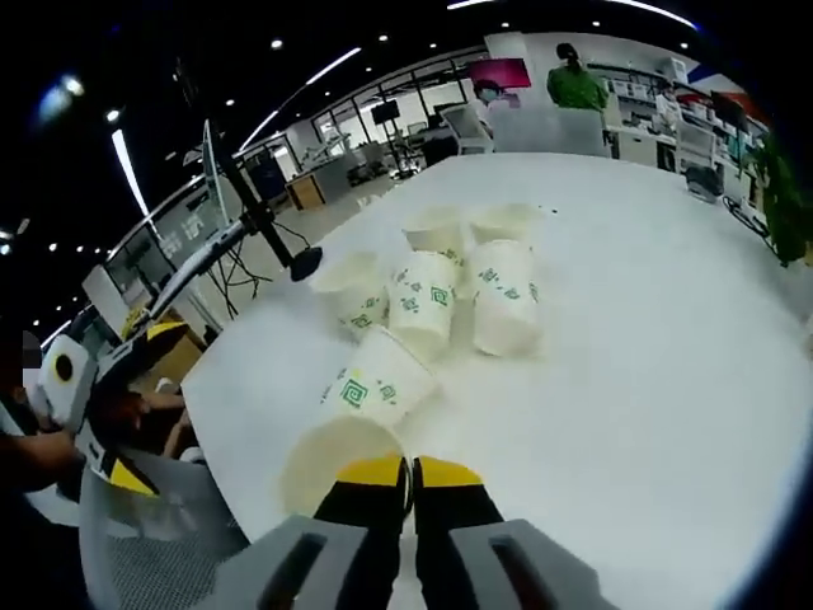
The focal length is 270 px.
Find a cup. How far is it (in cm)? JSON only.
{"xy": [351, 286], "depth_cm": 23.6}
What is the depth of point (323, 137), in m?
4.778
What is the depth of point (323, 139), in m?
4.784
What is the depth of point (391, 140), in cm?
406.1
